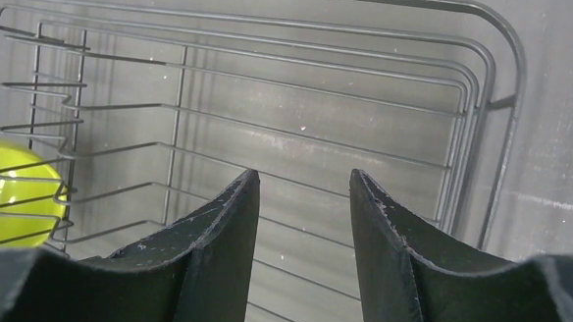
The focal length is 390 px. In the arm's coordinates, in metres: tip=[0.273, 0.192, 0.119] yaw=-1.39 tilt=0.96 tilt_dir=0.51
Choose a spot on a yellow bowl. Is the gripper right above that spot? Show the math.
Yellow bowl: at (16, 190)
Where the gripper would land: (373, 160)
Gap right in the image: about -0.268 m
Gap up in the image: about -0.031 m
Image right, in the arm's axes = (cos(yaw), sin(yaw)) = (cos(-1.39), sin(-1.39)) = (0.180, -0.984)
Image up, in the arm's axes = (-sin(yaw), cos(yaw)) = (0.984, 0.180)
Move = gap right * image right + gap up * image up = -0.268 * (0.180, -0.984) + (-0.031) * (0.984, 0.180) = (-0.079, 0.258) m
Target = tip + move = (0.273, 0.192) + (-0.079, 0.258) = (0.194, 0.450) m
Length of the move = sqrt((-0.079)^2 + 0.258^2) = 0.270 m
Lined up (within 0.02 m)? 0.270 >= 0.02, so no
